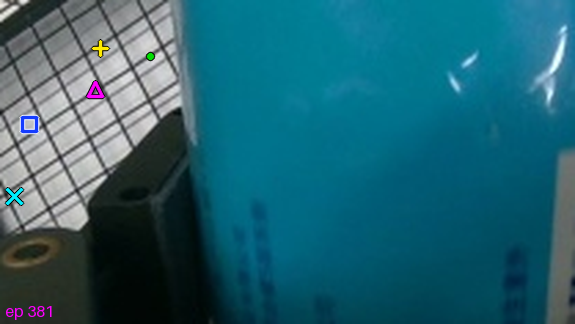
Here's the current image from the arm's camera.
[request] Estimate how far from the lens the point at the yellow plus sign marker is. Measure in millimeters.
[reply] About 226 mm
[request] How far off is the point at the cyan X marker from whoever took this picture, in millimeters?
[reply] About 239 mm
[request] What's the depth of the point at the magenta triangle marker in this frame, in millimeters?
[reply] About 227 mm
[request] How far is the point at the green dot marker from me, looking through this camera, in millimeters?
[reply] About 219 mm
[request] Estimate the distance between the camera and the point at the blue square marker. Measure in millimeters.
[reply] About 236 mm
